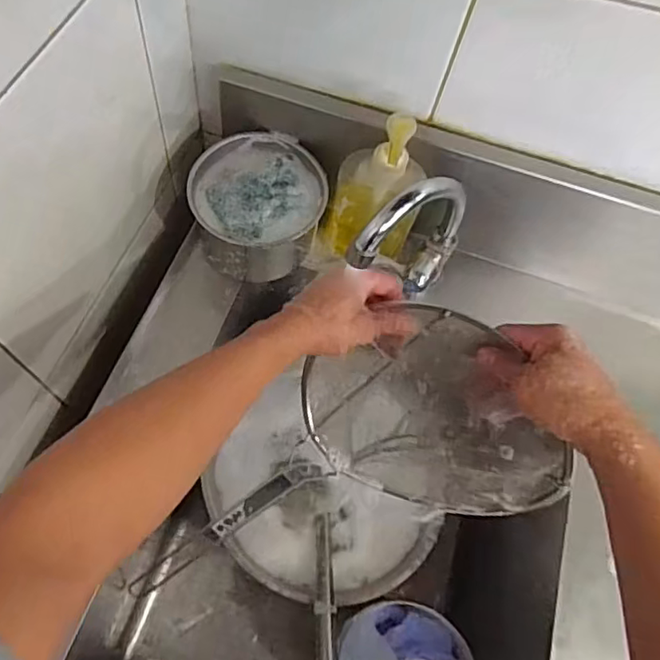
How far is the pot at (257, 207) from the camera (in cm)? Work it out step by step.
Opposite edges: (257, 130), (257, 284)
True size ≈ 18.5 cm
Apparent size = 284 - 130 = 154 px
Focal length ≈ 570 px
Distance from the camera = focal length × true size / apparent size = 570 × 18.5 / 154 = 68.5 cm
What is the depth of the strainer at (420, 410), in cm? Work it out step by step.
Opposite edges: (315, 447), (569, 447)
True size ≈ 24.2 cm
Apparent size = 569 - 315 = 254 px
Distance from the camera = focal length × true size / apparent size = 570 × 24.2 / 254 = 54.3 cm
